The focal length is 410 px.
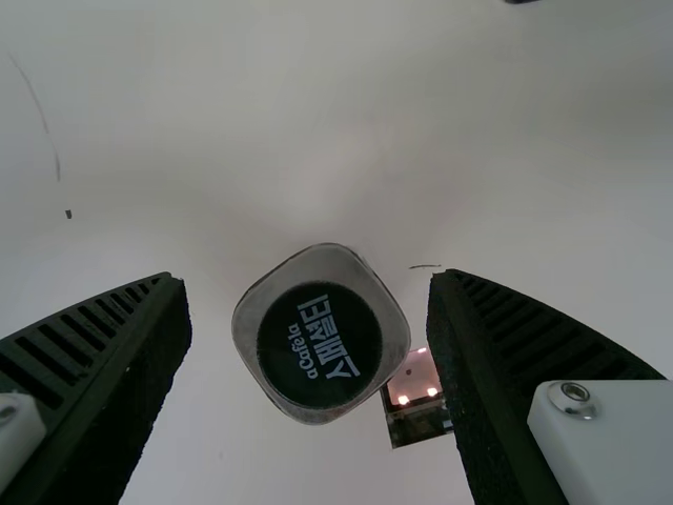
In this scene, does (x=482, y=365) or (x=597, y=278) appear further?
(x=597, y=278)

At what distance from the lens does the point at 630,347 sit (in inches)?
11.43

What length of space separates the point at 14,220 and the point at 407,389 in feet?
0.994

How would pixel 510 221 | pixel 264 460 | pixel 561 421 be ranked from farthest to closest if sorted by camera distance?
pixel 510 221 > pixel 264 460 > pixel 561 421

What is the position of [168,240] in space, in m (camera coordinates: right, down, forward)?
(-0.119, -0.004, 0.291)

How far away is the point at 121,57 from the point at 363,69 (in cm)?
18.2

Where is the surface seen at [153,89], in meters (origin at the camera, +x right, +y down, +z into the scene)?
(-0.137, -0.116, 0.303)

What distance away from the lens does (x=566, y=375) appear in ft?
0.259

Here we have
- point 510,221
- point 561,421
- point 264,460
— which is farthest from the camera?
point 510,221

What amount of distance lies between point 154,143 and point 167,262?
0.088 metres

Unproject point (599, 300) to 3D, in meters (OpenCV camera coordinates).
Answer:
(0.190, 0.039, 0.293)

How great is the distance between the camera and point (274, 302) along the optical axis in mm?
125

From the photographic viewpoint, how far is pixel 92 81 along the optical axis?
30.3 centimetres

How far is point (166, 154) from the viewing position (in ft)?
0.977

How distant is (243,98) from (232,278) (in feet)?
0.438

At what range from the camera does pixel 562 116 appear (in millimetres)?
309

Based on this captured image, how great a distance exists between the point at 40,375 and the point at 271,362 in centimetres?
5.9

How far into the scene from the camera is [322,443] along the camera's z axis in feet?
0.910

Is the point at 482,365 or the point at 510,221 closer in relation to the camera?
the point at 482,365

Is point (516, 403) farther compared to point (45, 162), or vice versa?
point (45, 162)

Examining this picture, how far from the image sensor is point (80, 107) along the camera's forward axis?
0.985 ft

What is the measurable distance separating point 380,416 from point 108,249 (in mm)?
223

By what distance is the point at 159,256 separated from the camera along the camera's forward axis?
11.39 inches
